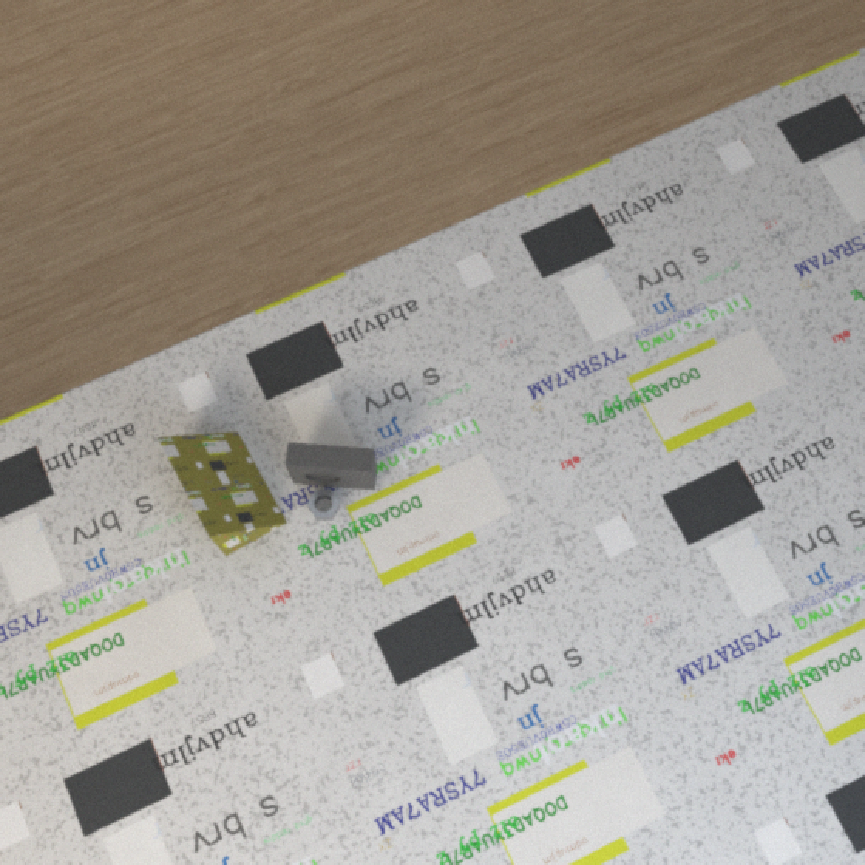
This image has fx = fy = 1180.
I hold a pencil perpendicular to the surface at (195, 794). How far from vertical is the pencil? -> 0 degrees
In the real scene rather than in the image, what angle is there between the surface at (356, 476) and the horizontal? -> 88 degrees
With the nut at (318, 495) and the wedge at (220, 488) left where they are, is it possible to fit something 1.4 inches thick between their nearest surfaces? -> No
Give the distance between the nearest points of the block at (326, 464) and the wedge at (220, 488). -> 0.9 inches
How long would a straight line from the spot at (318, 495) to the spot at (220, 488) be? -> 3.6 inches
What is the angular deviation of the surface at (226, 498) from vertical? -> 36 degrees
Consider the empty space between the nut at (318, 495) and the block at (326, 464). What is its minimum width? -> 0.2 inches
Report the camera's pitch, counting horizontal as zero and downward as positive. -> 73 degrees
